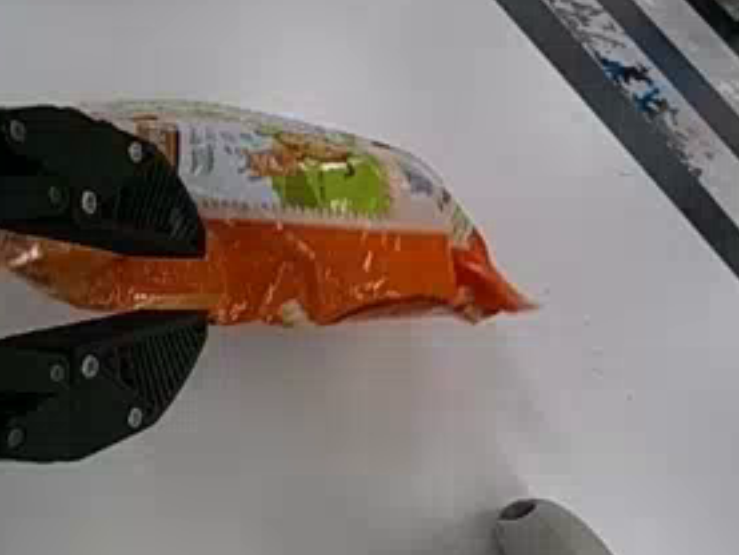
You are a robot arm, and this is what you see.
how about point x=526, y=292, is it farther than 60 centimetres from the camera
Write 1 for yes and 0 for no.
0
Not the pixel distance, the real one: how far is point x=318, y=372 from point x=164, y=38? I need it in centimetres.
25 centimetres.
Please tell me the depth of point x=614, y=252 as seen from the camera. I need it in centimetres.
45 centimetres.
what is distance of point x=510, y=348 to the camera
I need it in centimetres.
36 centimetres.
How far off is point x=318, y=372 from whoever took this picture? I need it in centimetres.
30 centimetres.
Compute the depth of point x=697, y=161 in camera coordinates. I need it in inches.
88 inches.
